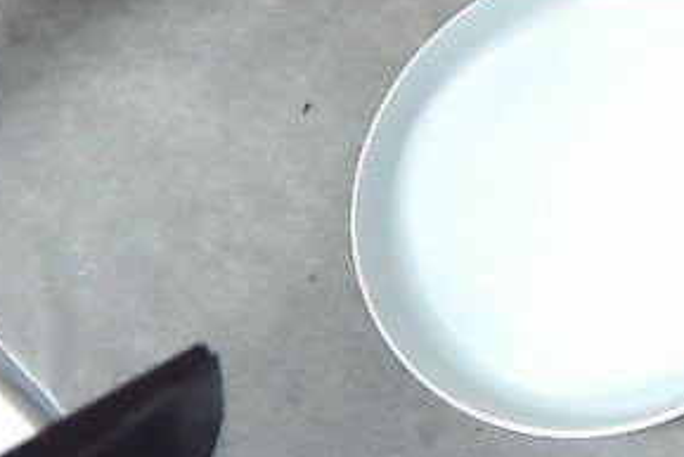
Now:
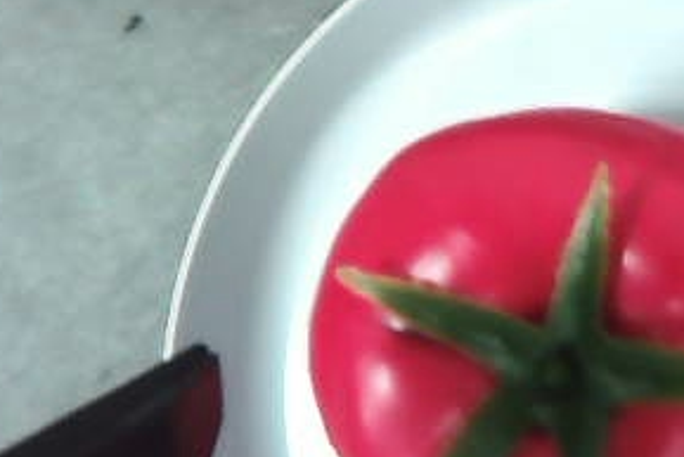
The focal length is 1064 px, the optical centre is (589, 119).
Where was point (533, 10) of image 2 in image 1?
[511, 43]
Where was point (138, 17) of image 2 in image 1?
[308, 104]
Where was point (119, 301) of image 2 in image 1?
[315, 240]
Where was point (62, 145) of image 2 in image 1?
[274, 173]
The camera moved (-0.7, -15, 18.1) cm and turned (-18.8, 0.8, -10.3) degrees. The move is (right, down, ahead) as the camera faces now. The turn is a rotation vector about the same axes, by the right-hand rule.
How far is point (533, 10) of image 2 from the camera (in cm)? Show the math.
Same point in image 1: (511, 43)
Lens distortion: small
With the camera's turn undone = (511, 43) rotated by (18.8, -0.8, 10.3) degrees = (538, -344)
Disparity in y = -344 - 10 = -354 px
Pixels from centre = -344 - 119 = -463 px
Depth = (focal length * move down - pixels from centre * move ahead) / disparity = (1064 * (-15) - (-463) * 18.1) / (-354) = (-15960 - (-8380.3)) / (-354) = -7579.7 / (-354) = 21.4 cm
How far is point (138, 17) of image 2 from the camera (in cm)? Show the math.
Same point in image 1: (308, 104)
Lens distortion: small
With the camera's turn undone = (308, 104) rotated by (18.8, -0.8, 10.3) degrees = (313, -316)
Disparity in y = -316 - 17 = -333 px
Pixels from centre = -316 - 119 = -435 px
Depth = (focal length * move down - pixels from centre * move ahead) / disparity = (1064 * (-15) - (-435) * 18.1) / (-333) = (-15960 - (-7873.5)) / (-333) = -8086.5 / (-333) = 24.3 cm
